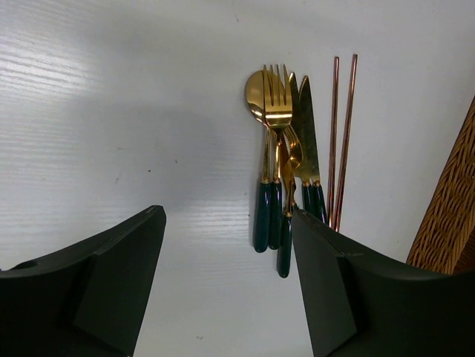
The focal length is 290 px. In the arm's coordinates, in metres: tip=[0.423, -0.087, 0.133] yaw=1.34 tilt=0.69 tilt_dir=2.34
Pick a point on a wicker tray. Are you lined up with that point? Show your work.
Wicker tray: pixel (442, 248)
Spot straight below the gripper: (175, 161)
Offset right in the image ≈ 0.351 m
Offset up in the image ≈ -0.147 m
Image right, in the arm's axes = (cos(yaw), sin(yaw)) = (cos(1.34), sin(1.34)) = (0.229, 0.973)
Image up, in the arm's axes = (-sin(yaw), cos(yaw)) = (-0.973, 0.229)
Move = offset right * image right + offset up * image up = 0.351 * (0.229, 0.973) + (-0.147) * (-0.973, 0.229) = (0.223, 0.308) m
New position = tip + move = (0.423, -0.087) + (0.223, 0.308) = (0.646, 0.221) m
Distance to move = sqrt(0.223^2 + 0.308^2) = 0.380 m
Lined up (within 0.02 m)? 0.380 >= 0.02, so no
